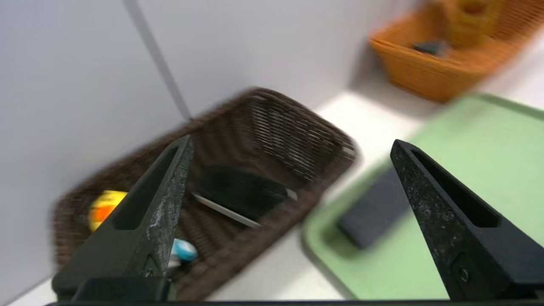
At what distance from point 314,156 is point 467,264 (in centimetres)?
26.9

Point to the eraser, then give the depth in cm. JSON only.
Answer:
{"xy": [240, 191], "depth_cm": 33.5}

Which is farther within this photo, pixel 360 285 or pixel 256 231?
pixel 360 285

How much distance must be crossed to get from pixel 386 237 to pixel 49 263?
16.43 inches

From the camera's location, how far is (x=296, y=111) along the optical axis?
0.337 m

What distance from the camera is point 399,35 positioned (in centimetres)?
50.4

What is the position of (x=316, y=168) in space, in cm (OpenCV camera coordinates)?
(5.7, 1.7, 34.9)

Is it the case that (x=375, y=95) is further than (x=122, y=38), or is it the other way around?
(x=375, y=95)

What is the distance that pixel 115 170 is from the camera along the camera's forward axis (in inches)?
12.54

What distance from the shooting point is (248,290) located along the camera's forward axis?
29.7cm

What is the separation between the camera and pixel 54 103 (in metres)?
0.265

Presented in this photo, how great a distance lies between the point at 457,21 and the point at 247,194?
1.669ft

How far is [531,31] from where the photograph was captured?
389 millimetres

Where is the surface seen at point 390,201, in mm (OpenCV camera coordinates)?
(126, 49, 288)

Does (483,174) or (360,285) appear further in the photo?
(483,174)

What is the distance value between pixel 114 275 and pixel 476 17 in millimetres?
644

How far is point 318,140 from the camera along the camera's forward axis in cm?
32.5

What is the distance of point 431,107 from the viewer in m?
0.447
